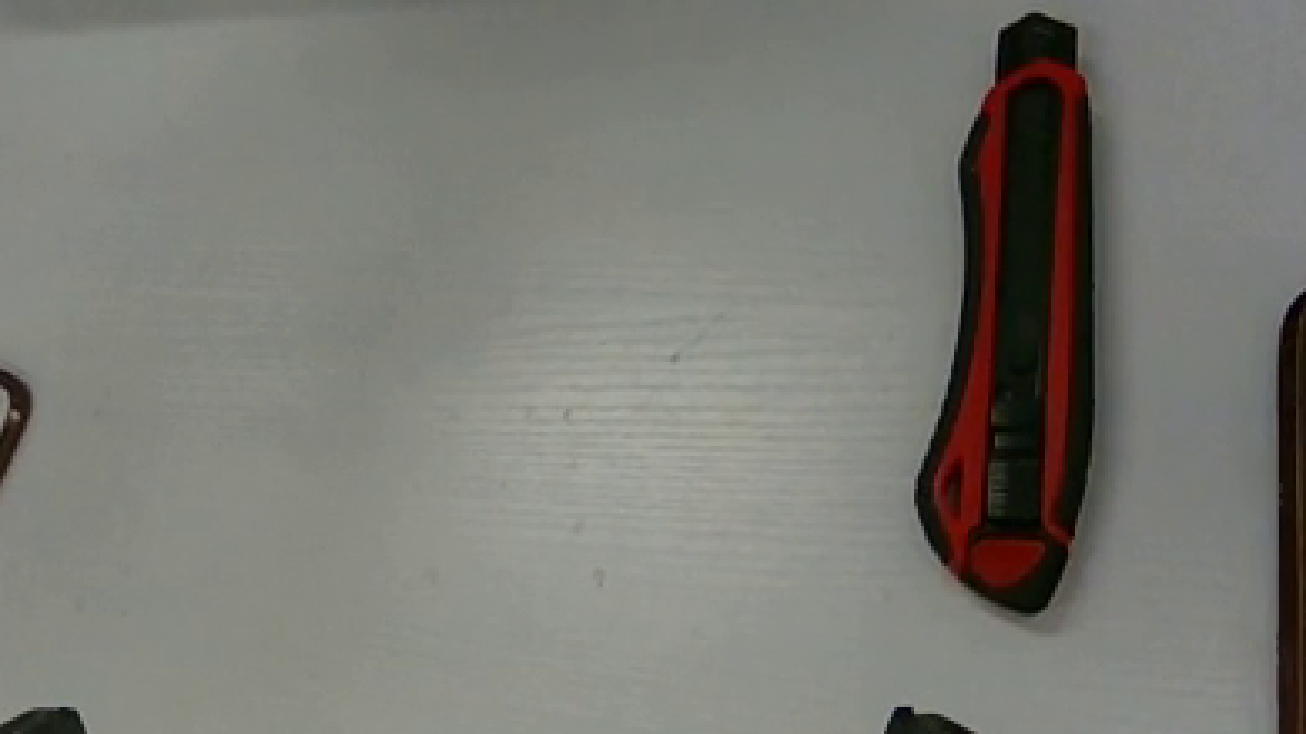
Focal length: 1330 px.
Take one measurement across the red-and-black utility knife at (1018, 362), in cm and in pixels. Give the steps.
Actual size ≈ 15.4 cm
Edges: (987, 593), (1065, 25)
Size in pixels = √((1065 − 987)² + (593 − 25)²) = 573 px
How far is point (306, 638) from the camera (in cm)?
41.1
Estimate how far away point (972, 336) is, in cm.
33.8
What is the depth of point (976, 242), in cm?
34.4
